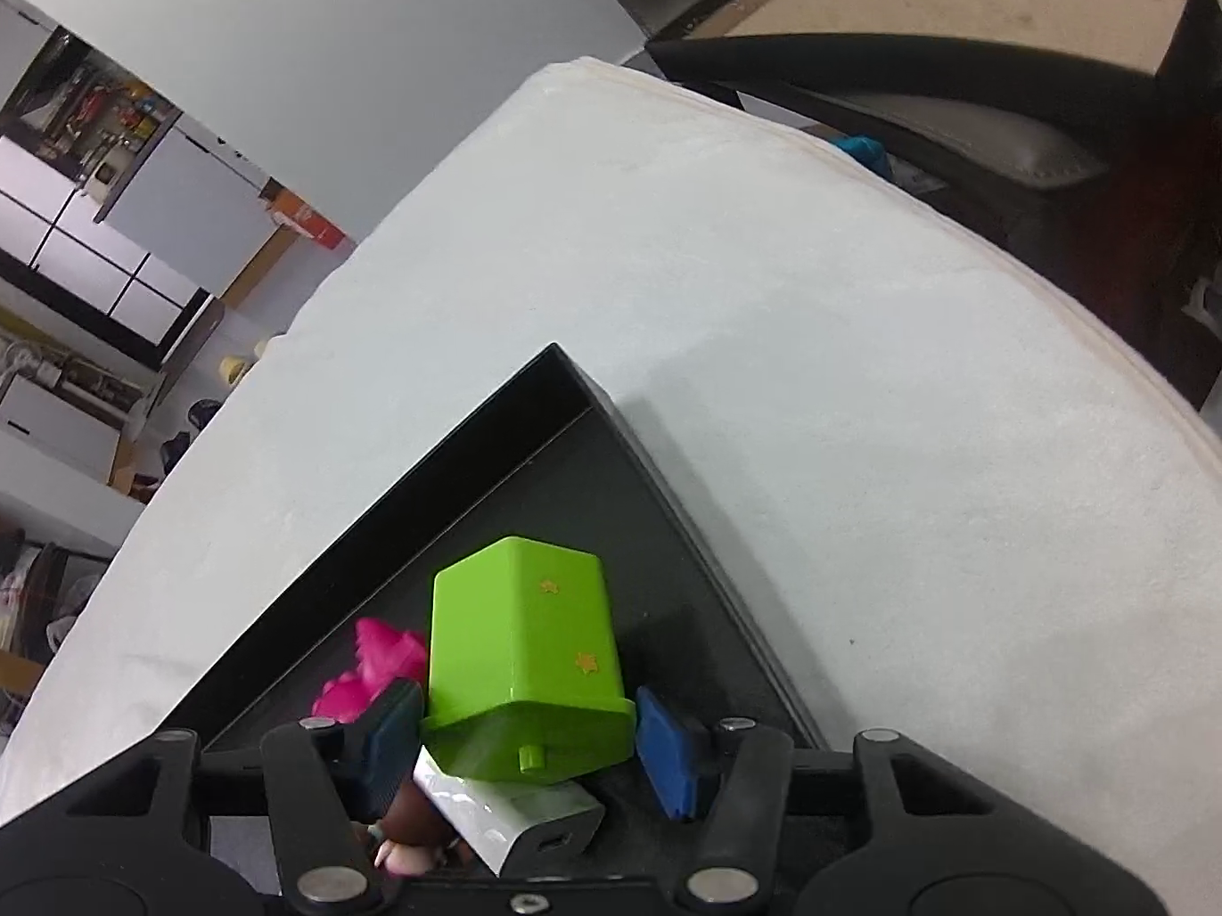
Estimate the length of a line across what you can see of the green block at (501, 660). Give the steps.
Real size ≈ 4.0 cm
Edges: (429, 656), (621, 669)
Apparent size = √((621 − 429)² + (669 − 656)²) = 192 px
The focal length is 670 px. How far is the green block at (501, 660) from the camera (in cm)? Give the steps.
Depth = focal length × real size ÷ apparent size = 670 × 4.0 ÷ 192 = 14.0 cm
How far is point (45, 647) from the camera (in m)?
1.261
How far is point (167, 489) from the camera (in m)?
0.593
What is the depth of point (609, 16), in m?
1.125
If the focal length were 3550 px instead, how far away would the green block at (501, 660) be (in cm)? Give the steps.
Depth = focal length × real size ÷ apparent size = 3550 × 4.0 ÷ 192 = 74.0 cm
